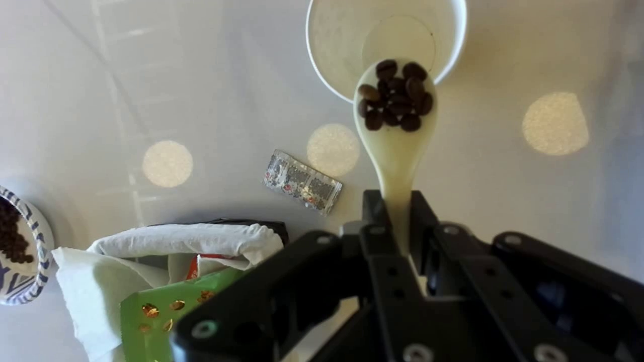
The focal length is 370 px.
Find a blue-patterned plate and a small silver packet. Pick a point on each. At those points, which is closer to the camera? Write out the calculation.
Blue-patterned plate: pixel (43, 237), depth: about 41.3 cm
Small silver packet: pixel (302, 181), depth: about 35.2 cm
Compare the depths: 35.2 < 41.3
Closer to the camera: small silver packet
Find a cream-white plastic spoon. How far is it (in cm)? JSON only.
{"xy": [397, 160], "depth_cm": 15.6}
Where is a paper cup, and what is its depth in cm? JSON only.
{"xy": [332, 55], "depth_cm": 23.7}
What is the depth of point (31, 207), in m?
0.42
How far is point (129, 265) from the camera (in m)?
0.31
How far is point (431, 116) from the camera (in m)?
0.16
